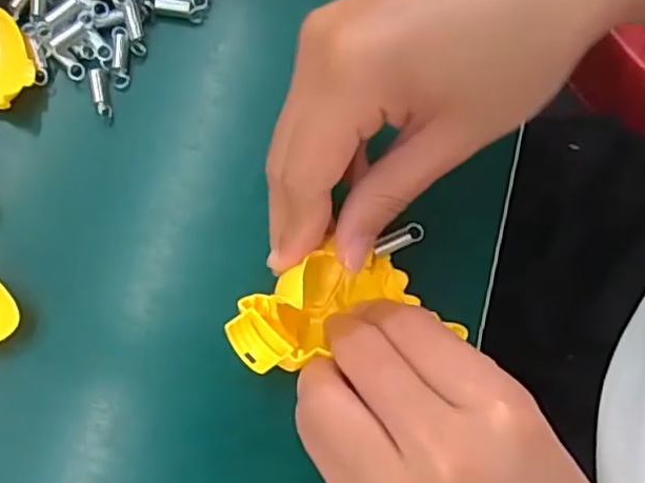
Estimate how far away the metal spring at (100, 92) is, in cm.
26.9
